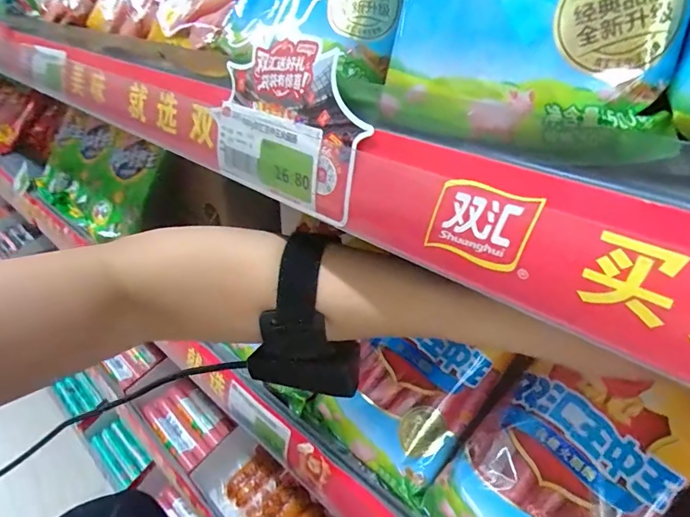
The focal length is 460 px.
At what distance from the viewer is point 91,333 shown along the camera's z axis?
0.832 feet

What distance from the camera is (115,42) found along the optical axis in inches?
12.74

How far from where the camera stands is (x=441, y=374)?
0.312m

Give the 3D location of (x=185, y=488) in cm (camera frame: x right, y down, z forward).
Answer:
(-22.3, 32.1, 65.2)

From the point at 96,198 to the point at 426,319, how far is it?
1.649 ft

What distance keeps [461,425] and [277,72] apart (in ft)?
0.818

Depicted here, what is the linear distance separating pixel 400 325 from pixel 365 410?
0.117 meters

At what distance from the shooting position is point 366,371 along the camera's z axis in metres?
0.348

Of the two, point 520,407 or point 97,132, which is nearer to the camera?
point 520,407

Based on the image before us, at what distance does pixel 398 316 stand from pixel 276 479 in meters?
0.460

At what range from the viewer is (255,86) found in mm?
227

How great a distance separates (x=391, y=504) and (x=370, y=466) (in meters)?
0.027

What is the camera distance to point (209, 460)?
0.642m

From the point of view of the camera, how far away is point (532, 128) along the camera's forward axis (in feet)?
0.487

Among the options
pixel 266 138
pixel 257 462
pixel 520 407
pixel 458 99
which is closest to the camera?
pixel 458 99

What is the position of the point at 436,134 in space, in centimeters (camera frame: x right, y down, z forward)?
(3.5, -4.8, 17.4)

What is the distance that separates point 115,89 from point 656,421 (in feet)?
1.327

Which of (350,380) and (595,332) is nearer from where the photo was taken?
(595,332)

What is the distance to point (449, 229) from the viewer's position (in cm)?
16.9

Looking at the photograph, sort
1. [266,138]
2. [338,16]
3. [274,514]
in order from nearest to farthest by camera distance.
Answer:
[338,16]
[266,138]
[274,514]

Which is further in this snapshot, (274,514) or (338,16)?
(274,514)

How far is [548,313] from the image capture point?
15.1 cm

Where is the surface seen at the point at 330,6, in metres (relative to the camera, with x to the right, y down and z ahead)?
(-0.007, -0.115, 0.207)
